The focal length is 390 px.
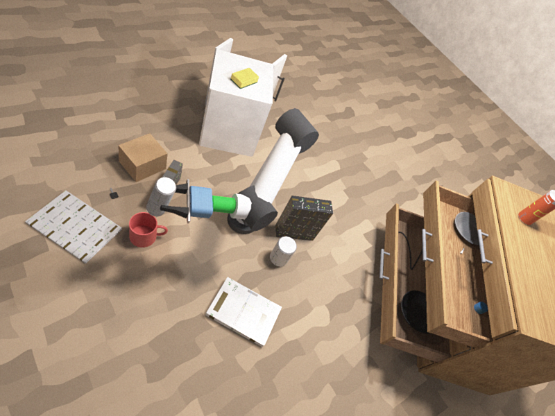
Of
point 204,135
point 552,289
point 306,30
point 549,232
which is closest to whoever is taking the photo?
point 552,289

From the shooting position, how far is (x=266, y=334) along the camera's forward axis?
1286 millimetres

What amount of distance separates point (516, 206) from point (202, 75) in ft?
4.964

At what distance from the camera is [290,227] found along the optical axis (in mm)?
1486

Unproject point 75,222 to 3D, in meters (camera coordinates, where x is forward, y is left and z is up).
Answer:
(1.320, 0.692, -0.051)

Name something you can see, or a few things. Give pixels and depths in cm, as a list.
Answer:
- can [160, 195]: 98.6 cm
- mug [144, 227]: 139.3 cm
- box [142, 157]: 144.7 cm

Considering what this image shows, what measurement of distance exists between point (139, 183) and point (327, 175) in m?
0.838

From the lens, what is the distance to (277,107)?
198.8 cm

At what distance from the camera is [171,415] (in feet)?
3.601

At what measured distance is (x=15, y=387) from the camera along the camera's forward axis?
1.029 meters

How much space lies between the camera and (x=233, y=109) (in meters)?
1.520

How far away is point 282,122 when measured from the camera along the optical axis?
1.171 m

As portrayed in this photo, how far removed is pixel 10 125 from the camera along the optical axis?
4.821 feet

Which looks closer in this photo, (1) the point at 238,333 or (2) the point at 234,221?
(1) the point at 238,333

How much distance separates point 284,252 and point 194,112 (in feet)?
2.745

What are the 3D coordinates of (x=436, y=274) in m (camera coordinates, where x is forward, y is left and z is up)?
(1.224, -0.503, -0.210)

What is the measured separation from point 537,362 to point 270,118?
1.439 metres

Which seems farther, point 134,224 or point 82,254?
point 134,224
